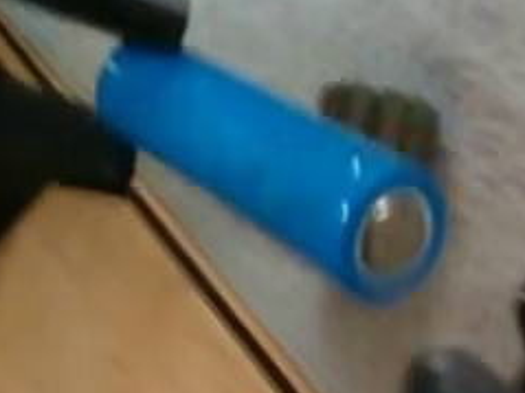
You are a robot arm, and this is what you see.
Hey, how wide's the cylinder in cm? about 1.7 centimeters
How far into the scene is the cylinder, counting from the camera in cm? about 18.4 centimeters
